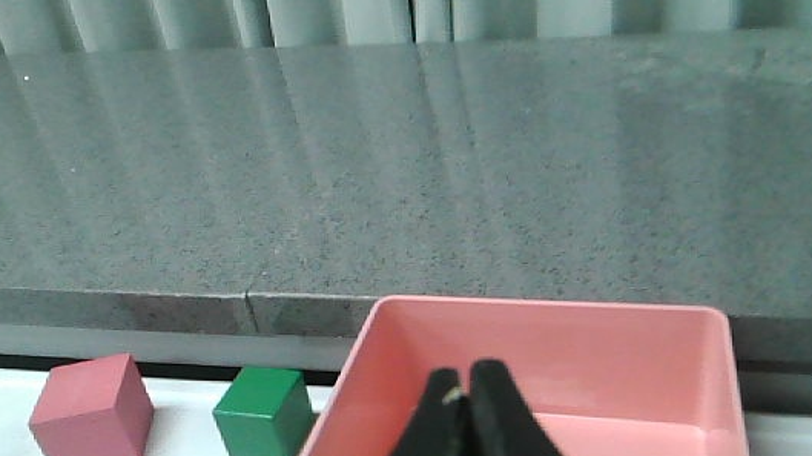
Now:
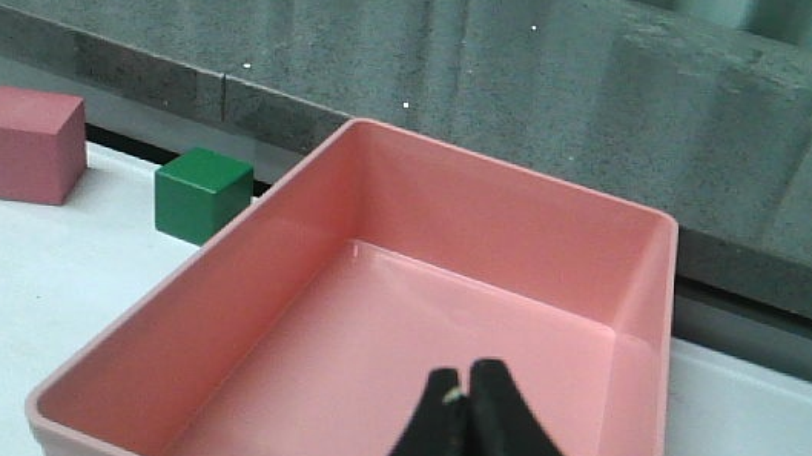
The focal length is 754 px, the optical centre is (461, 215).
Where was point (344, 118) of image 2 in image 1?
[370, 302]
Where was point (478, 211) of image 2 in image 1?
[524, 354]
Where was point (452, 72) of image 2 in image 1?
[461, 201]
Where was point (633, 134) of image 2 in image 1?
[655, 209]
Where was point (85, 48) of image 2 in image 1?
[115, 305]
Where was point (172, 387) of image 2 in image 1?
out of view
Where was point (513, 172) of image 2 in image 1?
[546, 310]
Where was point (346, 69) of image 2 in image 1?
[359, 238]
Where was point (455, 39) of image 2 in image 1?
[455, 156]
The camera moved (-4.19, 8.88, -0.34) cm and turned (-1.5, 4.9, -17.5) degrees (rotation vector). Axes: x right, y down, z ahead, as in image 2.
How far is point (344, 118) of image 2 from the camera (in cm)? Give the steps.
Same point in image 1: (370, 302)
Lens distortion: small
Without the rotation = (370, 302) rotated by (1.5, -4.9, 17.5) degrees = (286, 242)
Disparity in y = 242 - 118 = 124 px
Pixels from centre = 242 - 215 = 27 px
Depth = (focal length * move down - pixels from centre * move ahead) / disparity = (754 * 8.88 - 27 * (-0.34)) / 124 = (6695.52 - (-9.18)) / 124 = 6704.7 / 124 = 54.1 cm
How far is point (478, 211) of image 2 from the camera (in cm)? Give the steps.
Same point in image 1: (524, 354)
Lens distortion: small
Without the rotation = (524, 354) rotated by (1.5, -4.9, 17.5) degrees = (419, 337)
Disparity in y = 337 - 211 = 126 px
Pixels from centre = 337 - 215 = 122 px
Depth = (focal length * move down - pixels from centre * move ahead) / disparity = (754 * 8.88 - 122 * (-0.34)) / 126 = (6695.52 - (-41.48)) / 126 = 6737 / 126 = 53.5 cm
